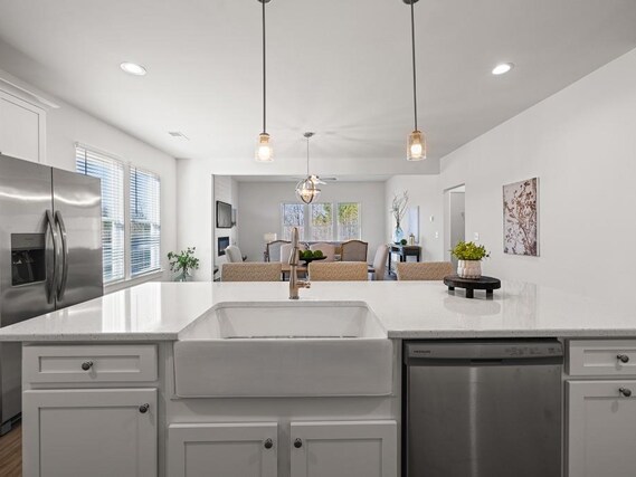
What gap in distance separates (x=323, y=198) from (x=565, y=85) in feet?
23.3

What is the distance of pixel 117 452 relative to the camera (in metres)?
1.16

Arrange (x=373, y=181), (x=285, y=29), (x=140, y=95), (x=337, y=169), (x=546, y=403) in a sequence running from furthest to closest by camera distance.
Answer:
(x=373, y=181), (x=337, y=169), (x=140, y=95), (x=285, y=29), (x=546, y=403)

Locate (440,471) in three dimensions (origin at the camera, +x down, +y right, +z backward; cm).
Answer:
(78, 41, -115)

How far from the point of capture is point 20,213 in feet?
6.95

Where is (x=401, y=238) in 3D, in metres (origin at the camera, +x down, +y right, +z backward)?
(0.00, 2.01, -8.25)

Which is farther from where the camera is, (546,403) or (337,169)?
(337,169)

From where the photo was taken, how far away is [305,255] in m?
4.53

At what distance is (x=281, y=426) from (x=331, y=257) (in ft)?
17.3

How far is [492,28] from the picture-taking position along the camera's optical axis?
2.19 metres

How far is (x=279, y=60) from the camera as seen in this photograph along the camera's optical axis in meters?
2.62

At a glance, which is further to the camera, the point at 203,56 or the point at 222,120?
the point at 222,120

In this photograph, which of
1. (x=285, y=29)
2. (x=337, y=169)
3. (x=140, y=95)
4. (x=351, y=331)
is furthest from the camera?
(x=337, y=169)

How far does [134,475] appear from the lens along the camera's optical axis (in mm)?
1168

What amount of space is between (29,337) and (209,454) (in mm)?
706

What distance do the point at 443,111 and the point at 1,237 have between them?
12.7ft

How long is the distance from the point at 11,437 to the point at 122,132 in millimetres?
3548

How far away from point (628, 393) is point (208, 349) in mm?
1422

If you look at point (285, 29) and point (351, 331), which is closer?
point (351, 331)

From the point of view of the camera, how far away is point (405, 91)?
318 cm

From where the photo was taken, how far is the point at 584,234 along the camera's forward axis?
293 cm

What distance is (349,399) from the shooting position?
1.17m

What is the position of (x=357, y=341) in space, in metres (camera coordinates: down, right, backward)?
(0.34, 0.13, -1.14)
